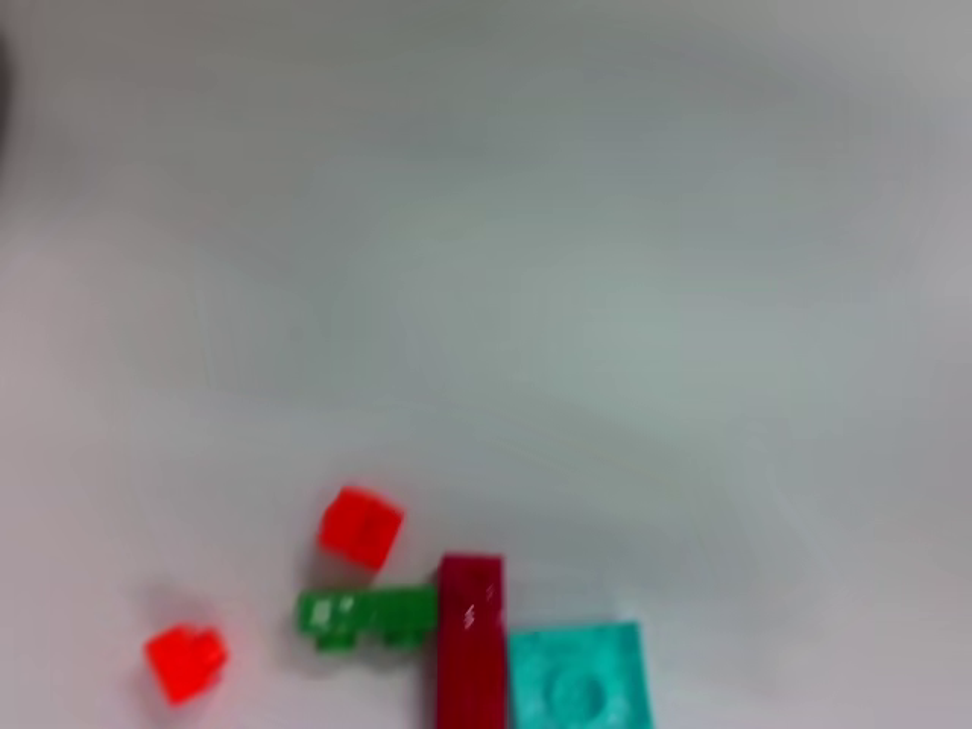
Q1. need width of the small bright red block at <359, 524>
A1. 0.018 m

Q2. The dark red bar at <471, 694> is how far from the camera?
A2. 0.210 m

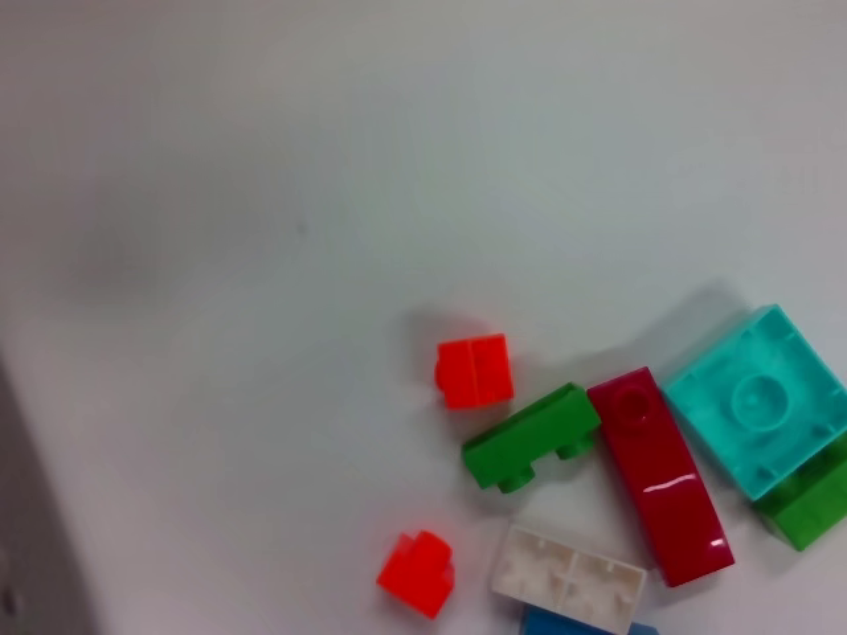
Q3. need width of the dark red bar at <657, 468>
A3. 0.015 m

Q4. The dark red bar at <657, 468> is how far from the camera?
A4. 0.183 m

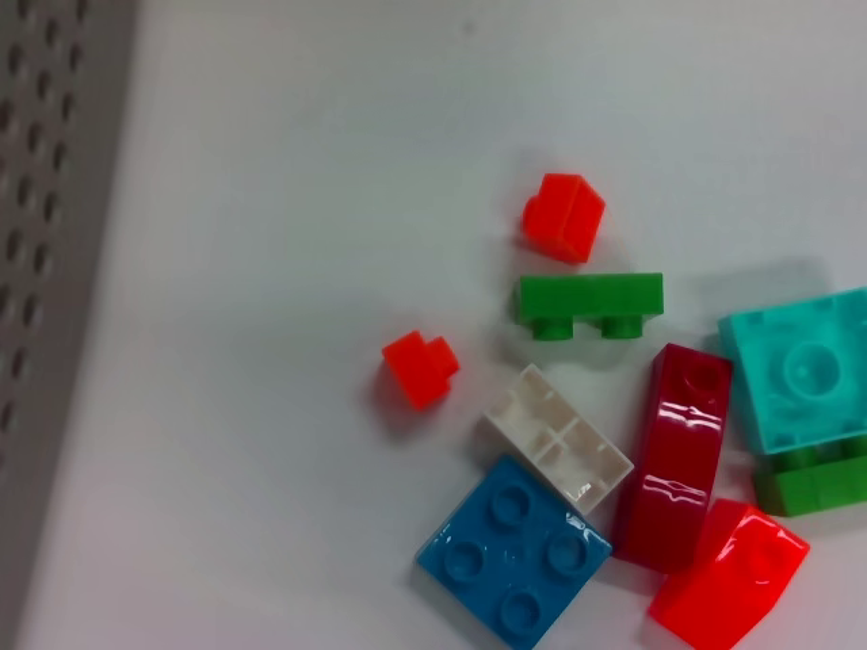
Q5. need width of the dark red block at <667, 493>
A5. 0.016 m

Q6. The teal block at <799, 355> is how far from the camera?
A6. 0.185 m

